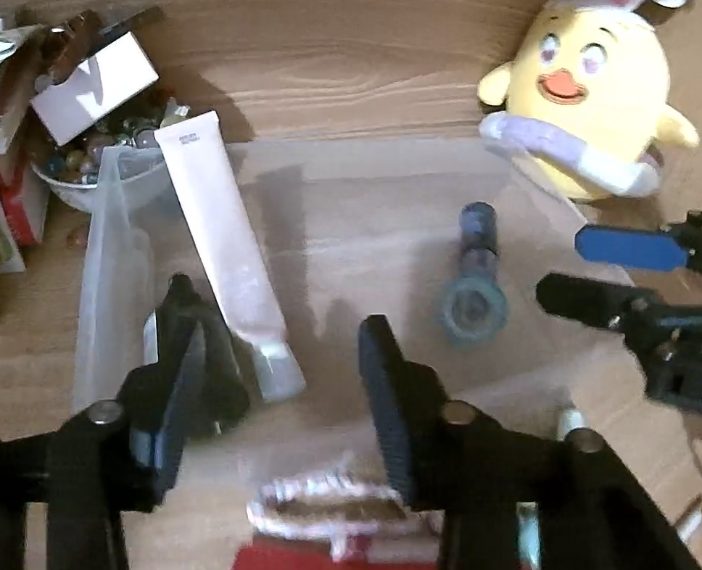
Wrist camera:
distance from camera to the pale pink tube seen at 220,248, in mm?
~201 mm

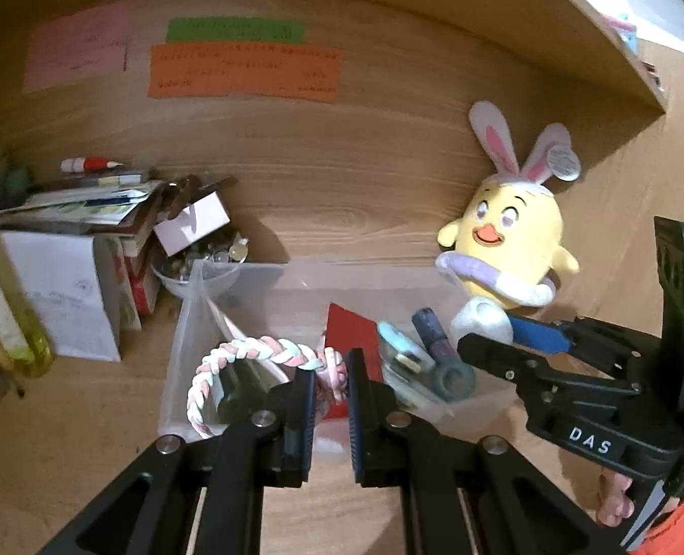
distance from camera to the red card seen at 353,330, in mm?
~282 mm

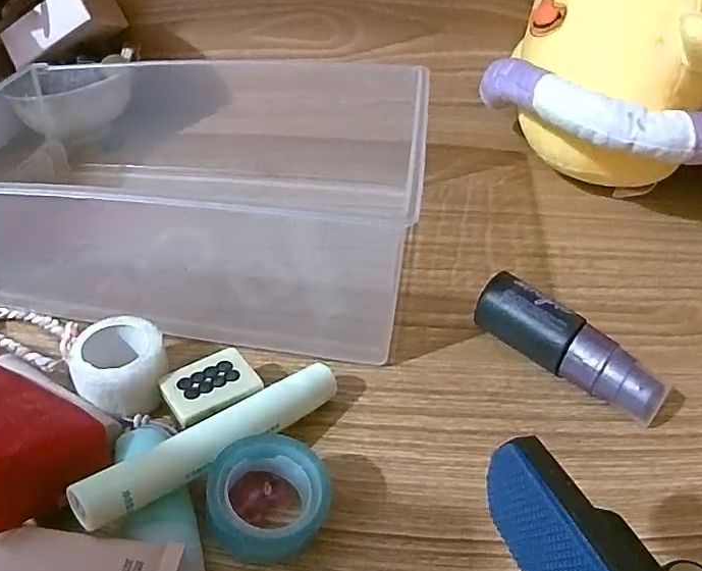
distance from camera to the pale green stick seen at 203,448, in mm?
~195 mm

